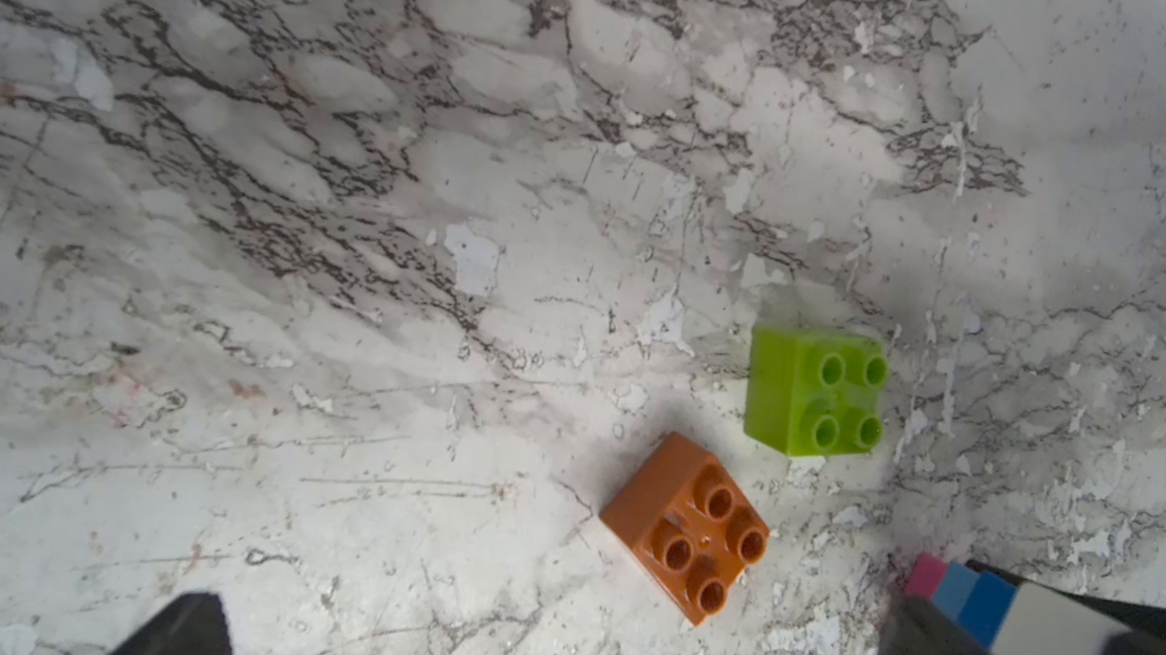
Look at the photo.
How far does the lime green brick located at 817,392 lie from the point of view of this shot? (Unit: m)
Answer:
Looks like 0.187 m.
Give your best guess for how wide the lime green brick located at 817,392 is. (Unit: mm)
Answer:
37 mm
